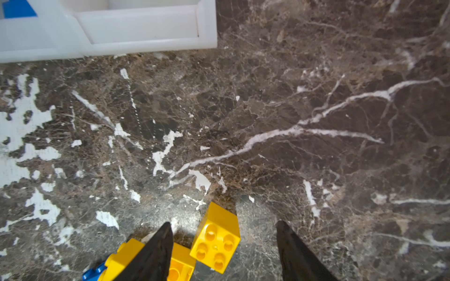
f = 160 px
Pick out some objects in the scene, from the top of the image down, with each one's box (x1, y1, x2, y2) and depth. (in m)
white plastic bin: [0, 0, 217, 63]; 0.122 m
yellow toy brick: [190, 202, 241, 274]; 0.131 m
yellow toy brick: [98, 238, 145, 281]; 0.137 m
yellow toy brick: [167, 243, 196, 281]; 0.148 m

